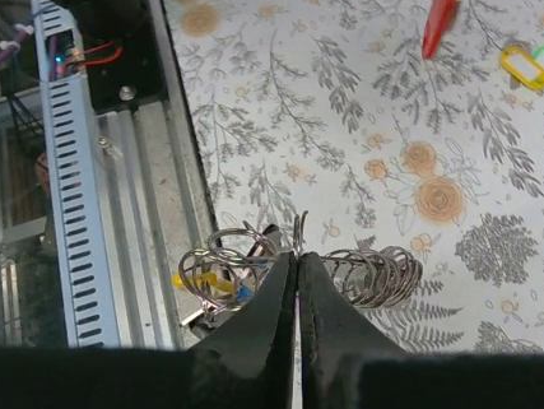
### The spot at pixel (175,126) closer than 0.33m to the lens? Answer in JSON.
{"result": false}

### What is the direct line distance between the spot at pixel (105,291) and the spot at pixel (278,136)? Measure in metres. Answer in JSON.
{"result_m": 0.193}

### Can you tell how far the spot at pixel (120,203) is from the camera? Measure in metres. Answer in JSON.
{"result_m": 0.437}

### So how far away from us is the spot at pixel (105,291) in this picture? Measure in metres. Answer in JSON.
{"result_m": 0.410}

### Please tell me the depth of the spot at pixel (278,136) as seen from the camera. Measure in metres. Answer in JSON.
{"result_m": 0.441}

